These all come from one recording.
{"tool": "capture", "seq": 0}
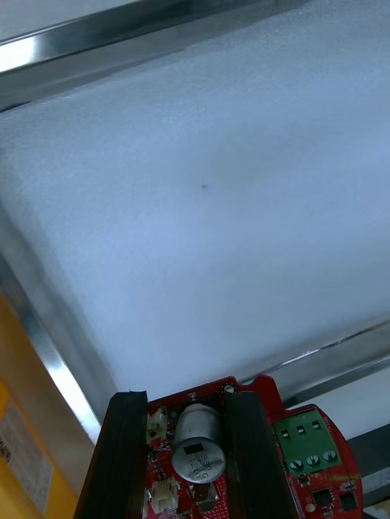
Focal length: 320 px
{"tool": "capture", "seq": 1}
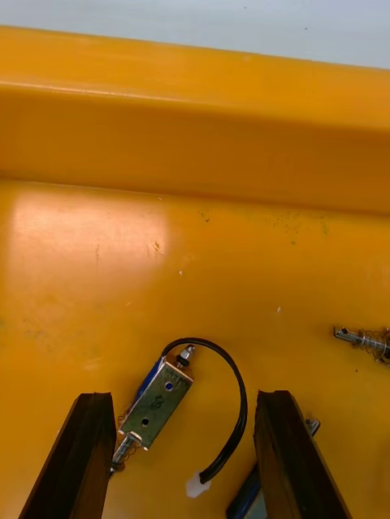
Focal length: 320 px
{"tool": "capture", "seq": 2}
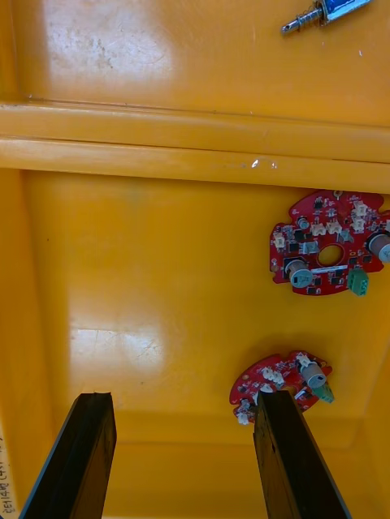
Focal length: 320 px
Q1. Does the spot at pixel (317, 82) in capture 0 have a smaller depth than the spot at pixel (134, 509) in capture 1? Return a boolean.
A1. False

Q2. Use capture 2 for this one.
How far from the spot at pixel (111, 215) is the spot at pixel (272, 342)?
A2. 17.1 cm

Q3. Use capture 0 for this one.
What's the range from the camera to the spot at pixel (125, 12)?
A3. 12.9 cm

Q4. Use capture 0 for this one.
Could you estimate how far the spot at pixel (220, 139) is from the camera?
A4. 18.2 cm

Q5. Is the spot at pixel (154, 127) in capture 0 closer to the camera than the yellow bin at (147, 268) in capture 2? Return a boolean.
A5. True

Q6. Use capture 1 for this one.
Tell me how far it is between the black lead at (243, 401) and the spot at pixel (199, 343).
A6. 2.9 cm

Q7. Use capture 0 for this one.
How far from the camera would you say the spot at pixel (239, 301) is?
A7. 22.1 cm

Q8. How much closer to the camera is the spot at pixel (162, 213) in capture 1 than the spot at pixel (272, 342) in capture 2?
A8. 13.6 cm

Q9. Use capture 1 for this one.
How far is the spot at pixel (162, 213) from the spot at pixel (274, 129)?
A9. 6.8 cm

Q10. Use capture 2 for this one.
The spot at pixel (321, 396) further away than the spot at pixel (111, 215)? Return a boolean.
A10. True

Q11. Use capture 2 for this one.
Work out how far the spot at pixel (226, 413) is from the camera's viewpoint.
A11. 30.3 cm

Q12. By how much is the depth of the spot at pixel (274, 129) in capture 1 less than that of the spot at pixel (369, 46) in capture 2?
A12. 11.7 cm

